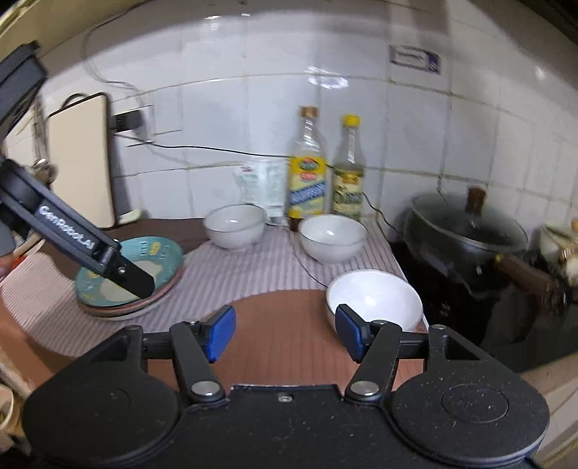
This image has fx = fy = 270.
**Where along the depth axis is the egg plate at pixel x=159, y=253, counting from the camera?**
roughly 45cm

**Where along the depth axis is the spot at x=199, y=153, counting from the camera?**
roughly 57cm

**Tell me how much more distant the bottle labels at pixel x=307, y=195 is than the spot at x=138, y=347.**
roughly 47cm

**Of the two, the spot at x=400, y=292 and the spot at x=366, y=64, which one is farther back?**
the spot at x=366, y=64

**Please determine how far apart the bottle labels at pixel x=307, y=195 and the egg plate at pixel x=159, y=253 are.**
roughly 31cm

